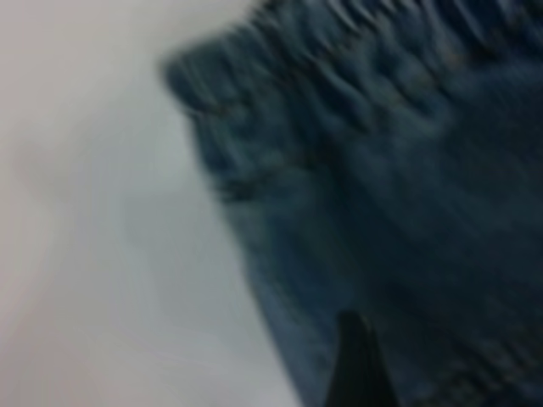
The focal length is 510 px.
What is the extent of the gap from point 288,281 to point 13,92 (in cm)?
17.1

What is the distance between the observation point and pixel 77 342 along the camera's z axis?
25.2 centimetres

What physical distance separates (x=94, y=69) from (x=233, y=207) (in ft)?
0.312

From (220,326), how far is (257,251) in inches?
1.45

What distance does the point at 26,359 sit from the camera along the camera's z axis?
26.6 centimetres

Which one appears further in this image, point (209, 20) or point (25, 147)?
point (25, 147)

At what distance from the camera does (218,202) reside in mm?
220

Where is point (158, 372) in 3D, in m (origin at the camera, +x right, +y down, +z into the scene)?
(-0.049, 0.074, 0.235)

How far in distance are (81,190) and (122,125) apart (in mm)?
39

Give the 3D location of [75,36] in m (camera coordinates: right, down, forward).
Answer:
(-0.090, -0.081, 0.245)

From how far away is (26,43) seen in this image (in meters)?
0.258

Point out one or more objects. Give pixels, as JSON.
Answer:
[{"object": "waistband", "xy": [338, 59]}]

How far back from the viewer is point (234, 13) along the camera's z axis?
212 millimetres

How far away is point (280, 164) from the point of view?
214 mm

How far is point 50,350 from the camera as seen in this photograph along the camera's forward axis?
10.23 inches

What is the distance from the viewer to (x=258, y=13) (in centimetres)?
20.9
